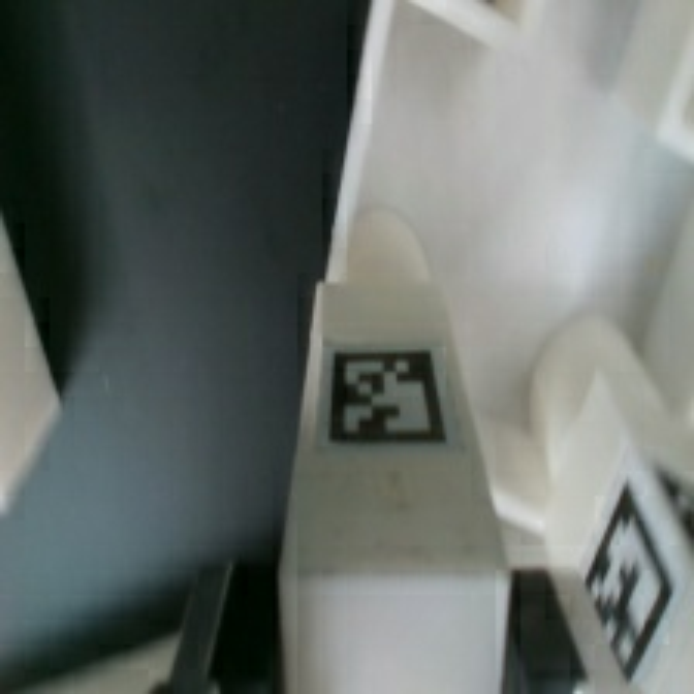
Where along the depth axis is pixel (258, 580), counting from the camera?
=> approx. 8.1 cm
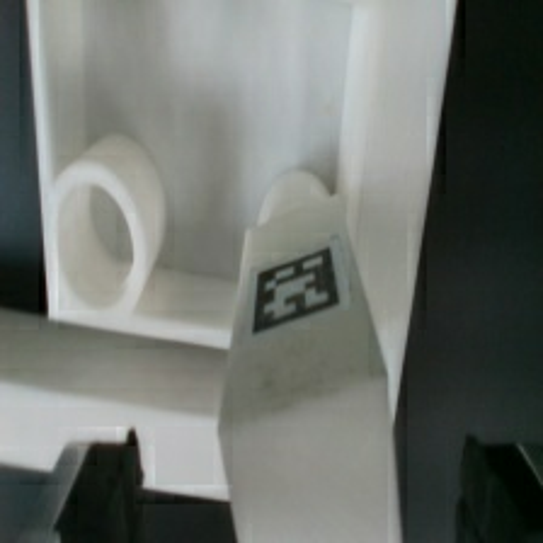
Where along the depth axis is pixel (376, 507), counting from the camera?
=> approx. 7.3 cm
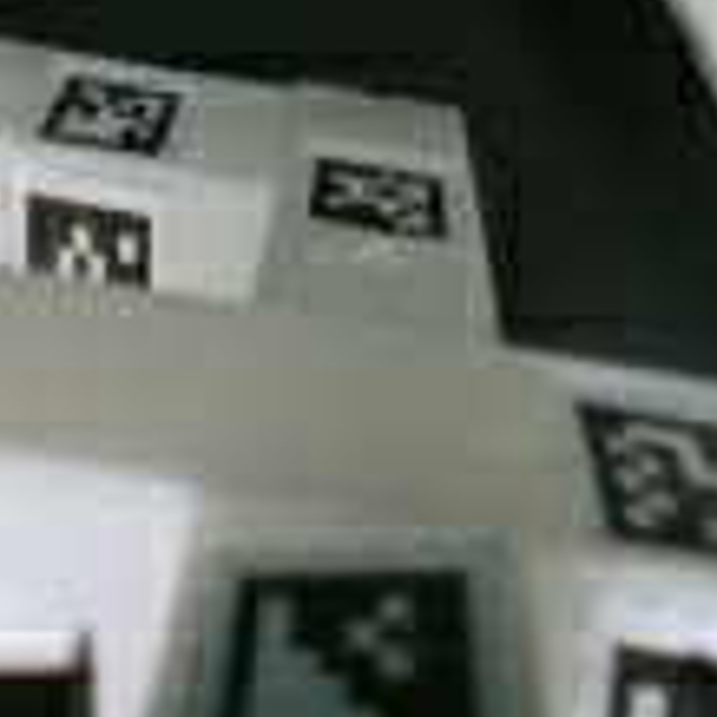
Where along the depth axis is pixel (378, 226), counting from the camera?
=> approx. 15.0 cm
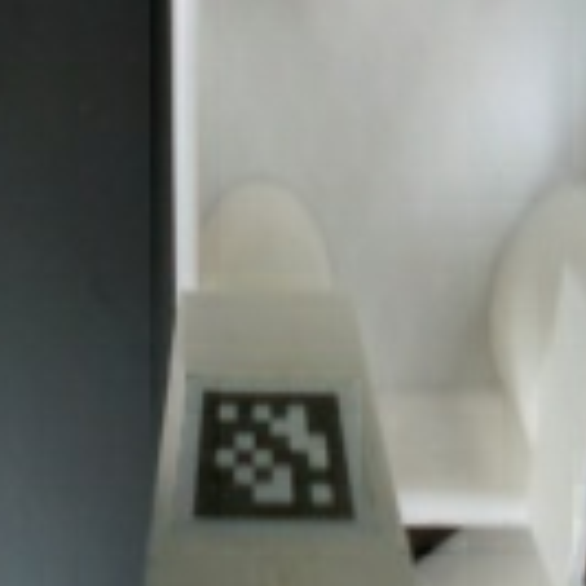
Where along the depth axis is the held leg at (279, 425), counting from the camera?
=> approx. 8.7 cm
